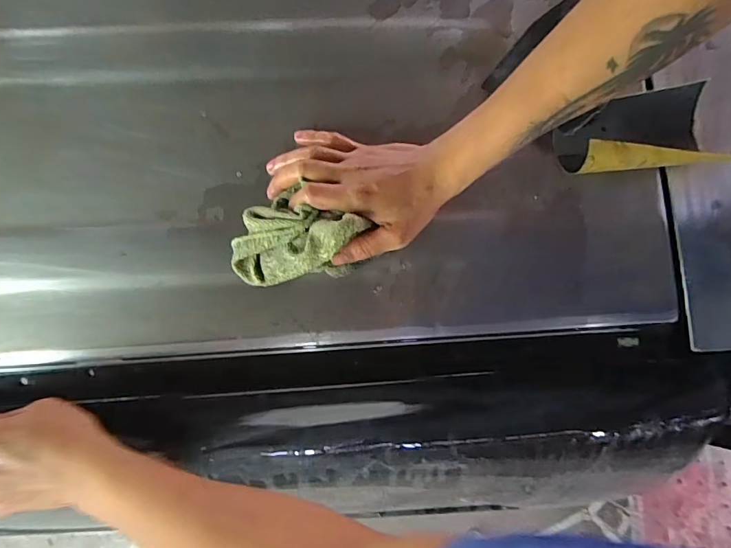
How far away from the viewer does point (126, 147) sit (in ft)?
1.349

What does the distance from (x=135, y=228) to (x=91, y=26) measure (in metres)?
0.208

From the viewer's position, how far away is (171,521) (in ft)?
0.928

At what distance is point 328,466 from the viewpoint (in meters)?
0.434

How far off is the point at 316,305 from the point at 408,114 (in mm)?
209

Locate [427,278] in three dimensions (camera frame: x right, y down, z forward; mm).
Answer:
(58, 4, 423)

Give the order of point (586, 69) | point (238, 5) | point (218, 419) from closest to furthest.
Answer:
point (586, 69) → point (218, 419) → point (238, 5)

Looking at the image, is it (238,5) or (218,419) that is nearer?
(218,419)

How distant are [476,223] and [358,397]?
0.653 feet

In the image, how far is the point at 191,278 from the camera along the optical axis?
0.402m

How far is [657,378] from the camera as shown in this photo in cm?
44.2

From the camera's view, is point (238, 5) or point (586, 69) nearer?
point (586, 69)

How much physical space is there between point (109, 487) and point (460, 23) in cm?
51.5

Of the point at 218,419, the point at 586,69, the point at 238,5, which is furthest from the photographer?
the point at 238,5

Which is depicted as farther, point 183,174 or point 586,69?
point 183,174

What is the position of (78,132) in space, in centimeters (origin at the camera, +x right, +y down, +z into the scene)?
(-27.3, -13.4, 40.8)

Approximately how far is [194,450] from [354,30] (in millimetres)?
434

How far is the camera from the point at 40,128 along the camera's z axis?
1.326 ft

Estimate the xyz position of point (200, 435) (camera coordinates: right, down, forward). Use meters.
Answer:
(-0.149, 0.145, 0.392)

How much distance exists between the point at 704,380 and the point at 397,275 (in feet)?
1.038

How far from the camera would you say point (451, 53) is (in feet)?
1.473

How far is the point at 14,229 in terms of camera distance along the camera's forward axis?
39.2 cm

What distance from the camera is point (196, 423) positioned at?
389 mm
